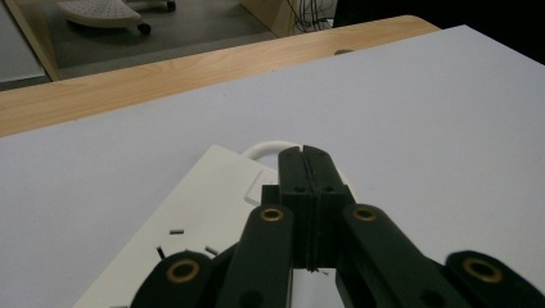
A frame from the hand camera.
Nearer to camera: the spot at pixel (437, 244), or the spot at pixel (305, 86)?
The closer one is the spot at pixel (437, 244).

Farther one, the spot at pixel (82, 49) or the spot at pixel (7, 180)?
The spot at pixel (82, 49) is deeper.

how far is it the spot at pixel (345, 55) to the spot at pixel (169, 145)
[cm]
It's about 25.7 cm.

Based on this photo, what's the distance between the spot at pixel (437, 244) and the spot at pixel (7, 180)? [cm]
~31.0 cm

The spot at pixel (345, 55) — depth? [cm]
Estimated at 36.7 cm.

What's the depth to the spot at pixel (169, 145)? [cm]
Estimated at 23.2 cm.

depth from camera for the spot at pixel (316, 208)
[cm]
That's 7.8 cm.

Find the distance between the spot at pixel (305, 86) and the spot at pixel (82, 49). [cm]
It's about 157.0 cm.

